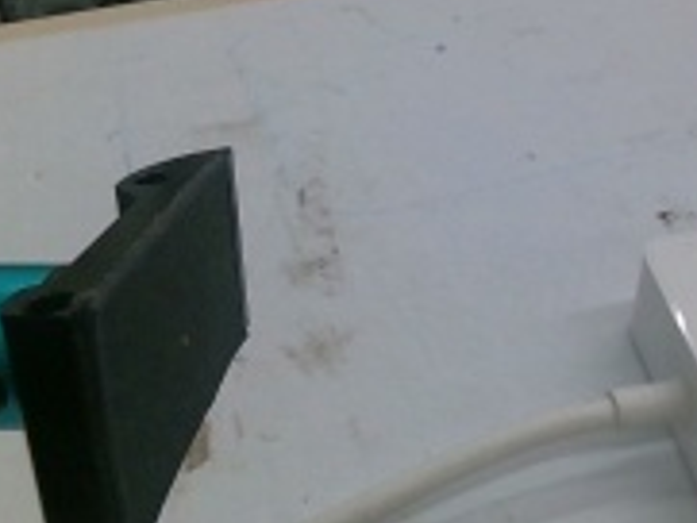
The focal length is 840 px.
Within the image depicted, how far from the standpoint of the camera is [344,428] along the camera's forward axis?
22.5 cm

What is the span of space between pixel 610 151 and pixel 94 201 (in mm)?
192

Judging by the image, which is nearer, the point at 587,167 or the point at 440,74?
the point at 587,167

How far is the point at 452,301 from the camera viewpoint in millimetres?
256

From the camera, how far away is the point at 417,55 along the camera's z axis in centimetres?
38.4

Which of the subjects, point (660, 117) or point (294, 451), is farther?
point (660, 117)

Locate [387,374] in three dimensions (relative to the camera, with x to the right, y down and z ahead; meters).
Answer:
(0.011, 0.031, 0.237)

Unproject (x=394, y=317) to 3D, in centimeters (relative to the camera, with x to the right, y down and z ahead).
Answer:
(1.5, 1.6, 25.4)

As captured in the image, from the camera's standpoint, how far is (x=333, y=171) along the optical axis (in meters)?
0.317

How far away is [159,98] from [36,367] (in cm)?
31.9

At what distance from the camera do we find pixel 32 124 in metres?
0.367

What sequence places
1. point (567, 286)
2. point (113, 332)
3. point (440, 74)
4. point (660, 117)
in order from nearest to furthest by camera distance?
point (113, 332), point (567, 286), point (660, 117), point (440, 74)

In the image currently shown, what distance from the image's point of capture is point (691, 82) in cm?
34.2

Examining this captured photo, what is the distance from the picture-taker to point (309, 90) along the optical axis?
1.203ft

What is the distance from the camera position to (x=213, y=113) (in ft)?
1.177

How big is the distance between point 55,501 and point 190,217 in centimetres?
3.0

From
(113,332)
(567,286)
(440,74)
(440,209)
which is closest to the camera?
(113,332)

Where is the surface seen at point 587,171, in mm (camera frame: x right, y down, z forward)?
(89, -34, 300)

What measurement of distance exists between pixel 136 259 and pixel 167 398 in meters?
0.015

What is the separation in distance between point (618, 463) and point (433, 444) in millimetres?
47

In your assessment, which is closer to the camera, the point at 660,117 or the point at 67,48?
the point at 660,117

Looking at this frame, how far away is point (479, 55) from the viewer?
378 millimetres

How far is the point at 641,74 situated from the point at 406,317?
0.179 m
